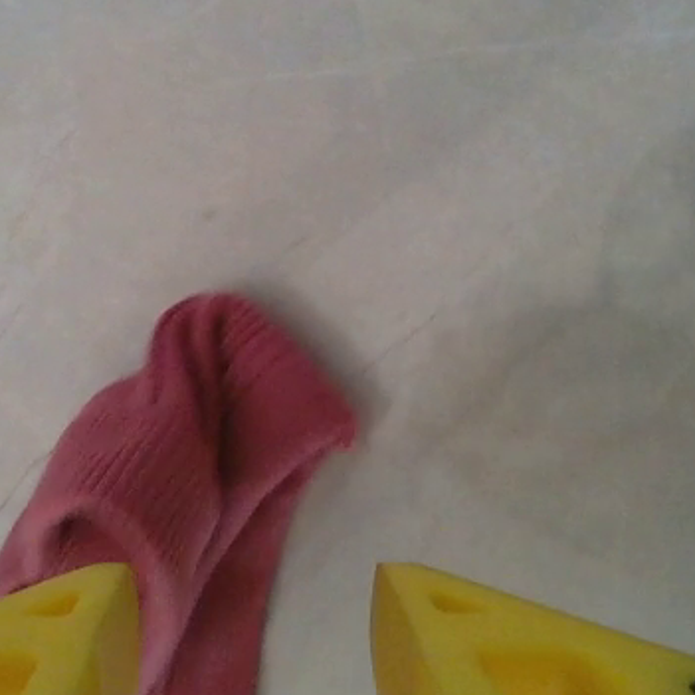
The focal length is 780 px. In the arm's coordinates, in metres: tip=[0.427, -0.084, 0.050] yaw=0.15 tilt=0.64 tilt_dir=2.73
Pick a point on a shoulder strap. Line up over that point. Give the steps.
Shoulder strap: pixel (210, 428)
Going straight down, the gripper lands at: (382, 498)
Error right in the picture ≈ -0.026 m
Error up in the picture ≈ 0.011 m
Picture right, in the arm's axes = (cos(yaw), sin(yaw)) = (cos(0.15), sin(0.15)) = (0.989, 0.149)
Picture up, in the arm's axes = (-sin(yaw), cos(yaw)) = (-0.149, 0.989)
Move = error right × picture right + error up × picture up = -0.026 × (0.989, 0.149) + 0.011 × (-0.149, 0.989) = (-0.027, 0.007) m
New position = tip + move = (0.427, -0.084) + (-0.027, 0.007) = (0.400, -0.077) m
Distance to move = √((-0.027)² + 0.007²) = 0.028 m
Lined up already (within 0.02 m)? 0.028 ≥ 0.02, so no
